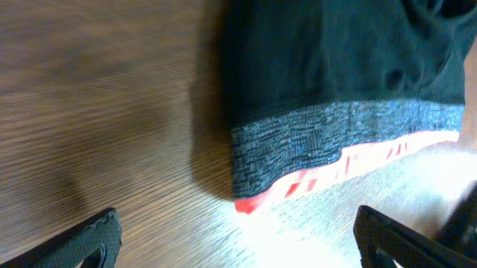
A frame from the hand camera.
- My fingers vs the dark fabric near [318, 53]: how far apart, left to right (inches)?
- right 1.9 inches
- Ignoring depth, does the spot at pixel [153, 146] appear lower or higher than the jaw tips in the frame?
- higher
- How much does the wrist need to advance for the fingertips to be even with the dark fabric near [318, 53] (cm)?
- 8.5 centimeters
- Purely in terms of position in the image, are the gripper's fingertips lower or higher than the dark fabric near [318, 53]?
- lower
